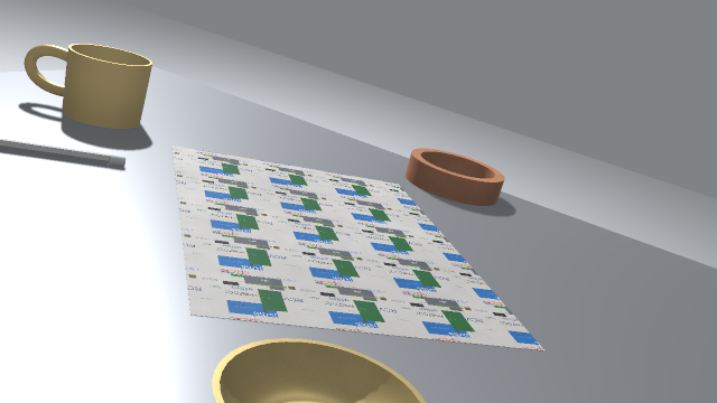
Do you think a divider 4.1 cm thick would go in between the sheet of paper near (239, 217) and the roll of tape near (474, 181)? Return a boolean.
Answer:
false
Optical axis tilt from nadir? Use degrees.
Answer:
73
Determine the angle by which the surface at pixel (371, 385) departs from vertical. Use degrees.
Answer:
40
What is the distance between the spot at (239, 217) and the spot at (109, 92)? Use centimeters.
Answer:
19.7
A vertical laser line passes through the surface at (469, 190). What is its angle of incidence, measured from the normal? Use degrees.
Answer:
90
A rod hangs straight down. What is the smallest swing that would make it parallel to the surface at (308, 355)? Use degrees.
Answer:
34
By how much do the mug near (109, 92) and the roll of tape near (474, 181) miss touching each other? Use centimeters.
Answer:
25.4
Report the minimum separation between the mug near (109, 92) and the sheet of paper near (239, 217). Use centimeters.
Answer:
4.7
